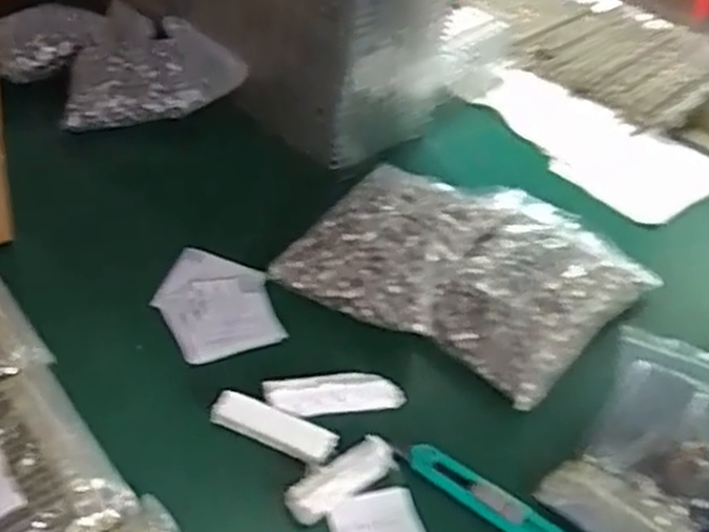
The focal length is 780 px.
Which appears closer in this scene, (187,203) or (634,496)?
(634,496)

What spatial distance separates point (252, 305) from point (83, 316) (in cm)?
44.1

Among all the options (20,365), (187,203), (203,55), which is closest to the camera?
(20,365)

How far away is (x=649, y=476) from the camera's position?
2.109 feet

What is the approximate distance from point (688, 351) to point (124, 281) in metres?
0.664

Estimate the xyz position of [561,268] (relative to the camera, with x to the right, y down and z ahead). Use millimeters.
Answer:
(178, -3, 756)

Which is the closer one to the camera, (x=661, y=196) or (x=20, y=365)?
(x=20, y=365)

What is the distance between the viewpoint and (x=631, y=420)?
0.720 meters

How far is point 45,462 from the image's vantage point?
1.771 feet

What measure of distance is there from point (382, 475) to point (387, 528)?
0.115 ft

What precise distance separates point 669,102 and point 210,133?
571 mm

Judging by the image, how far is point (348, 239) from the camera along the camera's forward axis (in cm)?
73.1

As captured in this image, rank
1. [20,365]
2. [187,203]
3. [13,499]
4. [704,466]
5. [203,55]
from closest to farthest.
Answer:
[13,499] → [20,365] → [704,466] → [203,55] → [187,203]

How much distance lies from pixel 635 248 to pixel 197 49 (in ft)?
1.734

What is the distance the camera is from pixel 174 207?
3.326ft

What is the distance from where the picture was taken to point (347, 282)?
71.1 cm

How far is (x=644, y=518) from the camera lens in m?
0.620

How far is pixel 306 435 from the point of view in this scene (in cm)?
60.4

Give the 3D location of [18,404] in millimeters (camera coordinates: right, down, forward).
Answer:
(-252, 104, 565)

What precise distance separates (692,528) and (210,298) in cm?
39.3

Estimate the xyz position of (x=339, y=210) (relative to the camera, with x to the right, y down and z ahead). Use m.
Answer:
(-0.018, -0.056, 0.766)

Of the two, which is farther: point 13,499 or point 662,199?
point 662,199

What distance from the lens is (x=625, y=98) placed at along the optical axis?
1044mm
